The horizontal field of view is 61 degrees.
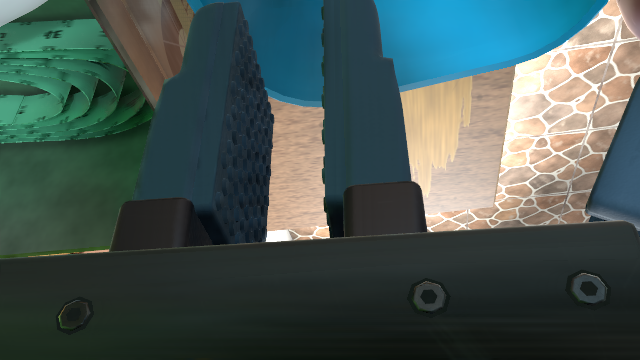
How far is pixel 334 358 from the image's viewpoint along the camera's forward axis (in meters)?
0.060

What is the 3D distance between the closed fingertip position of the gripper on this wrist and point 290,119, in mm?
172

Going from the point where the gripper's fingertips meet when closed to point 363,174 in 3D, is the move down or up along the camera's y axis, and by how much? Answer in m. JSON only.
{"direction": "down", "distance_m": 0.027}

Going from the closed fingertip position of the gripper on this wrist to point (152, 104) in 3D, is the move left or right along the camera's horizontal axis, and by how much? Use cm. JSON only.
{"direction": "left", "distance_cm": 4.5}

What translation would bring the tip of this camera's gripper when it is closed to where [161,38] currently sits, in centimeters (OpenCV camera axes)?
(-4.6, -1.9, 4.9)

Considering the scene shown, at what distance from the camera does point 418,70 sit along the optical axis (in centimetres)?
18.7

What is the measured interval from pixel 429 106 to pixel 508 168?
140.3 centimetres

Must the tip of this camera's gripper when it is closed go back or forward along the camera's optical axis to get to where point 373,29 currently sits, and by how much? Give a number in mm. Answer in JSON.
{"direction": "back", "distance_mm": 25}

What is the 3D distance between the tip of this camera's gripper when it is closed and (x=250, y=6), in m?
0.070

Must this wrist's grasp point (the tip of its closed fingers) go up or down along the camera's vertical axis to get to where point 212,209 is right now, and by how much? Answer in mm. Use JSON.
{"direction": "down", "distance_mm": 32}

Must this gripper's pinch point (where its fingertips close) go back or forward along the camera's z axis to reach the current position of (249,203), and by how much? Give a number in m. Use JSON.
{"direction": "back", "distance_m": 0.020}

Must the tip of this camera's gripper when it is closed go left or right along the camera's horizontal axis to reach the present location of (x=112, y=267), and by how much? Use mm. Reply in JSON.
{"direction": "left", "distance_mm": 21}

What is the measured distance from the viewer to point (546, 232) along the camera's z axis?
66 mm

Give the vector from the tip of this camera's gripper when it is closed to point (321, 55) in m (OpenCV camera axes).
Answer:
(0.006, -0.019, 0.073)

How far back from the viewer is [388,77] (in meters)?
0.095

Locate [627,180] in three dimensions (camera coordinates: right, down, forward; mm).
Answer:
(72, 0, 128)

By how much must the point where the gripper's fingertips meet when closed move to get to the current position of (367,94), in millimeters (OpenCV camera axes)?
(14, 13, -36)

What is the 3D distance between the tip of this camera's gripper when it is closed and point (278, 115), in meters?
0.170

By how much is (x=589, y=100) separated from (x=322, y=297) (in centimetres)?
148.6

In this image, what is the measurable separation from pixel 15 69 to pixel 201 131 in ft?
0.626
